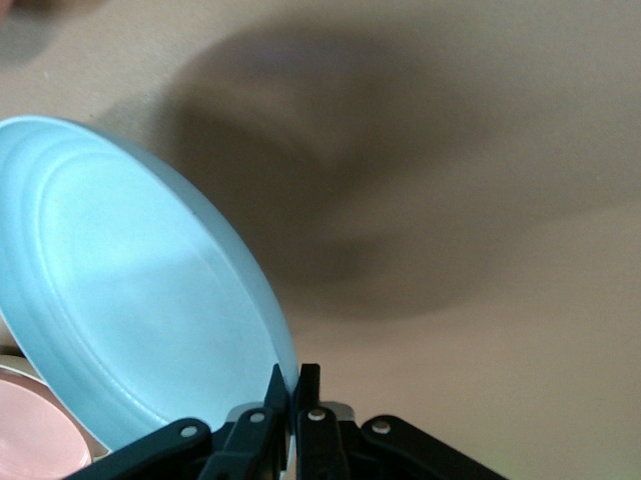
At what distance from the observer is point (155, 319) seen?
194mm

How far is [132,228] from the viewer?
172 millimetres

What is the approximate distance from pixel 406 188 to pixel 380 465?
146 millimetres

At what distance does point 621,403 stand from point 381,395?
0.17 meters

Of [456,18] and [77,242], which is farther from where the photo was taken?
[77,242]

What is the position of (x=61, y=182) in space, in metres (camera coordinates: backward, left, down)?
(-0.168, 0.114, -0.026)

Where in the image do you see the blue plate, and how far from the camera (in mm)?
(131, 300), 193 mm

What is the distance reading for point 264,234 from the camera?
0.845 feet

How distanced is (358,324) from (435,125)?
0.509ft

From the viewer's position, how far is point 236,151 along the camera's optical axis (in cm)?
22.7

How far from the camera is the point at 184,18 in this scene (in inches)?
7.50

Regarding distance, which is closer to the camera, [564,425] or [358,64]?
[358,64]

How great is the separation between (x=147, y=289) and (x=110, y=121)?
0.385 ft

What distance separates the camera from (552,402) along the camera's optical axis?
287mm

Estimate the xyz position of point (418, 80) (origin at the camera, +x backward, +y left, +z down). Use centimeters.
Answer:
(-18.2, -4.5, -7.6)

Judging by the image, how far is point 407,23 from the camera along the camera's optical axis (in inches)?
6.66

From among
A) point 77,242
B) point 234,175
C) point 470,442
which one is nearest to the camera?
point 77,242

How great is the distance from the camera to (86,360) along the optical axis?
21.2cm
